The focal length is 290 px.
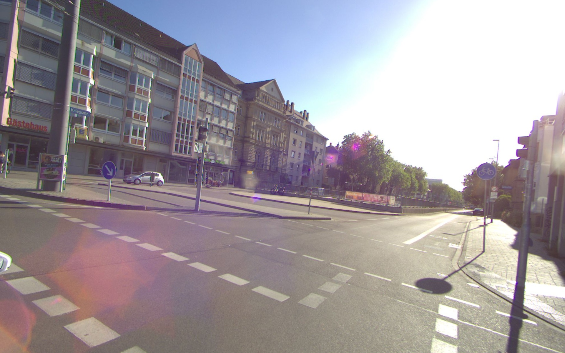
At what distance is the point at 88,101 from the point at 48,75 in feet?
13.1

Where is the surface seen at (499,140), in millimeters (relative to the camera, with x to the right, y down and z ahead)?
(23226, -4576, 31296)

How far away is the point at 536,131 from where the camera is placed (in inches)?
249

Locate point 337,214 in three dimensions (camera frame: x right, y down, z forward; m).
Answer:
(3.53, 1.92, 19.26)

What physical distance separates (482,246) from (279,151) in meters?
51.9

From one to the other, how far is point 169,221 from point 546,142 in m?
32.5

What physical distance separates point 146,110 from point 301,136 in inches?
1650

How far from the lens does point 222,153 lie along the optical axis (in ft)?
160

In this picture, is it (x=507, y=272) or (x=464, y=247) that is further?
(x=464, y=247)

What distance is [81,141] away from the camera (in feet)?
100

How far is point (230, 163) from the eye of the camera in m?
50.3

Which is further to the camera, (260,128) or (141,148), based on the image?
(260,128)

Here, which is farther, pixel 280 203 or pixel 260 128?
pixel 260 128

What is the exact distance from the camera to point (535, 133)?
19.9 feet

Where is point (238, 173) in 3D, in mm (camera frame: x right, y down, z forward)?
(-8498, -1950, 55013)

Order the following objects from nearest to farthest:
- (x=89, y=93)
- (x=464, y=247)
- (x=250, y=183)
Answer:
(x=464, y=247)
(x=89, y=93)
(x=250, y=183)

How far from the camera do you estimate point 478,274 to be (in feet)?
23.2

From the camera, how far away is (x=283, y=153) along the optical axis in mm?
66606

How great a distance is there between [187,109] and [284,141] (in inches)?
1139

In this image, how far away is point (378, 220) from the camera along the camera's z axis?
62.1 feet

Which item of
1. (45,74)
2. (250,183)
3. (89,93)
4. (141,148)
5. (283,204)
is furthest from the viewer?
(250,183)

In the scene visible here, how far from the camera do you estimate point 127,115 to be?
3523 cm

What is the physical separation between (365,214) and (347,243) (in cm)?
1468
